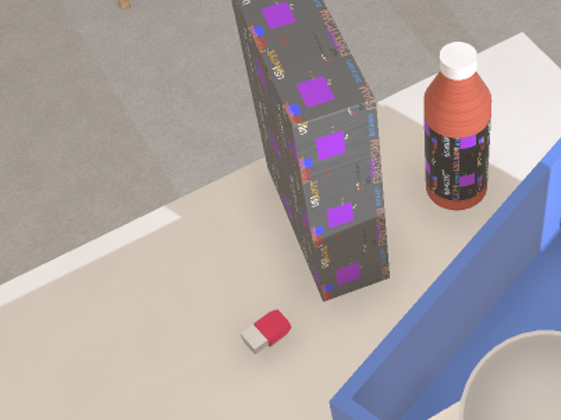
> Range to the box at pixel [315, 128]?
72 centimetres
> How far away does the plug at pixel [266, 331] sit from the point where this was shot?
87 centimetres
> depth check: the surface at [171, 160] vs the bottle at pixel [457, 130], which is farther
the surface at [171, 160]
